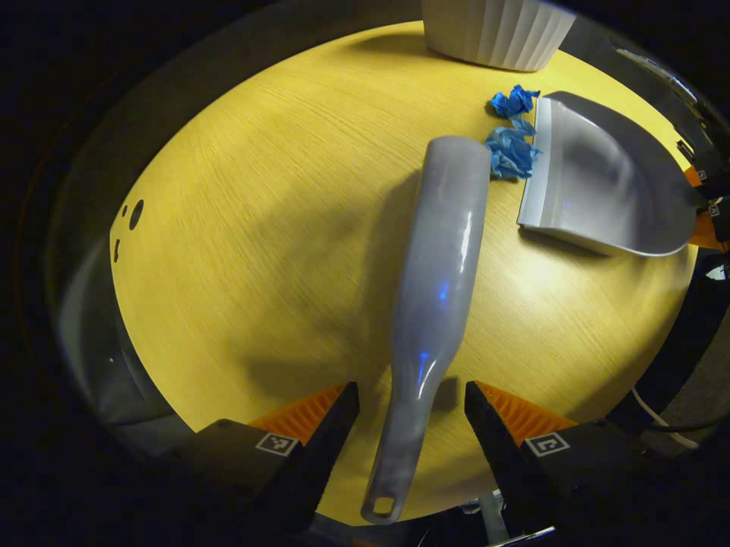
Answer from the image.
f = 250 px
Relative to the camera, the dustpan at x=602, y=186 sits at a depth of 13.1 cm.
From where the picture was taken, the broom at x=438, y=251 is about 10.2 cm away.
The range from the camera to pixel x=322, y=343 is 16.1 cm.
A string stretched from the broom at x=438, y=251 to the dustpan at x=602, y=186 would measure 20.7 cm.
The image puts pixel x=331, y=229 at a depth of 16.7 cm.
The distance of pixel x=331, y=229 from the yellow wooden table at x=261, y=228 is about 5.9 cm.
